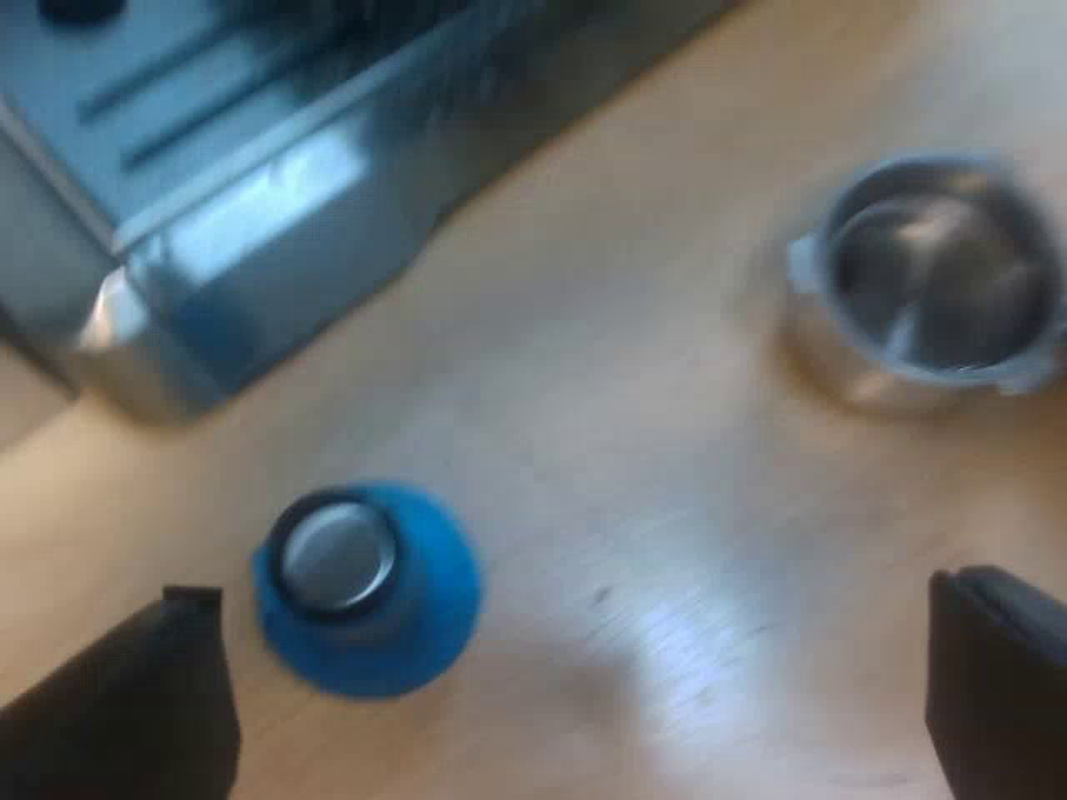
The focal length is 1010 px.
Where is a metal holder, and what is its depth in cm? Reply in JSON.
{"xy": [934, 284], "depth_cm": 25.9}
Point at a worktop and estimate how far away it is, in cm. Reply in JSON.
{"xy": [667, 484], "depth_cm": 25.2}
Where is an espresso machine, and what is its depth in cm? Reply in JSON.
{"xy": [250, 200], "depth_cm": 20.7}
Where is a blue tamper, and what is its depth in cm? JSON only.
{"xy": [367, 584], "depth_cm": 17.2}
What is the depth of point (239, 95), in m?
0.210
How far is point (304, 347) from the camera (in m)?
0.253
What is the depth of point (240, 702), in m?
0.229
